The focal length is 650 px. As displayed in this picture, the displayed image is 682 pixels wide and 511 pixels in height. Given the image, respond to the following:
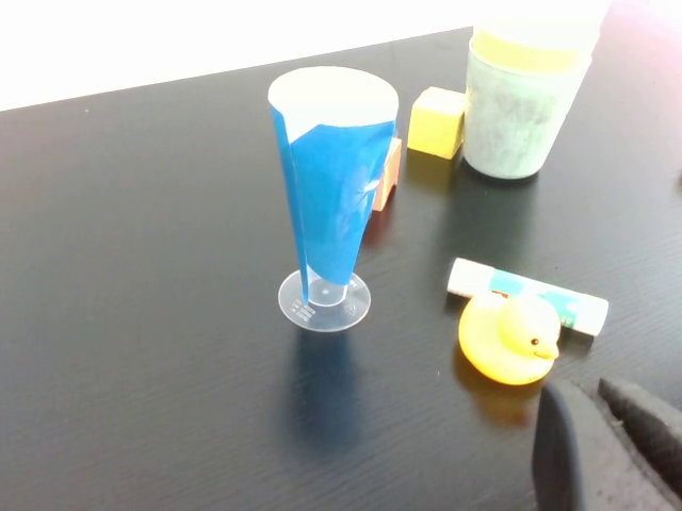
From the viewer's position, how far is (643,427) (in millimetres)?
98

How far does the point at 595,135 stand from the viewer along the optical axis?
550 millimetres

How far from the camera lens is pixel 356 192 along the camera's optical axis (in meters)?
0.30

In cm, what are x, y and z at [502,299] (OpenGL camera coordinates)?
(8.5, -2.0, -34.6)

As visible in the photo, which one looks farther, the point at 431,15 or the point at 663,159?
the point at 431,15

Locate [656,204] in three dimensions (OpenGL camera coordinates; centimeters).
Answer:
(22.6, 4.2, -47.2)

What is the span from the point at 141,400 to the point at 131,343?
40 millimetres

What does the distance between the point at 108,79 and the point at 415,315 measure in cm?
37.7

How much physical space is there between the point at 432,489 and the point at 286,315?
12.6cm

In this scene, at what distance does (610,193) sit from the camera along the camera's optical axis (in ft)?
1.57

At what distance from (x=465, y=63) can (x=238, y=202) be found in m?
0.34

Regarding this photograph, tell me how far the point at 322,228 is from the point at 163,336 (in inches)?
4.18

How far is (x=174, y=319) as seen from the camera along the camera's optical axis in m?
0.35

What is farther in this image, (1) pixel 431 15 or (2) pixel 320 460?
(1) pixel 431 15

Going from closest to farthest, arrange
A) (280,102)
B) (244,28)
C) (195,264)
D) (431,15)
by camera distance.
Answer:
(280,102) < (195,264) < (244,28) < (431,15)

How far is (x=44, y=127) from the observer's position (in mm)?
513

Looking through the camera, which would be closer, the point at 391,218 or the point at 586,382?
the point at 586,382

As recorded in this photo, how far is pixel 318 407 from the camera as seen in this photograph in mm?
314

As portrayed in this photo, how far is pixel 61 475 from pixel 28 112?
357mm

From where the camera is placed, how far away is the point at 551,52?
387 mm

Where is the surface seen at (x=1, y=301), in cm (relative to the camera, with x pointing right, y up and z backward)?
(-18.8, -2.2, -35.9)

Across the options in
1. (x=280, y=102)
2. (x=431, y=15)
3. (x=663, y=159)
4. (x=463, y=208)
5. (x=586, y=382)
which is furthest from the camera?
(x=431, y=15)

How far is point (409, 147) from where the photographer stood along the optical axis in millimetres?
516
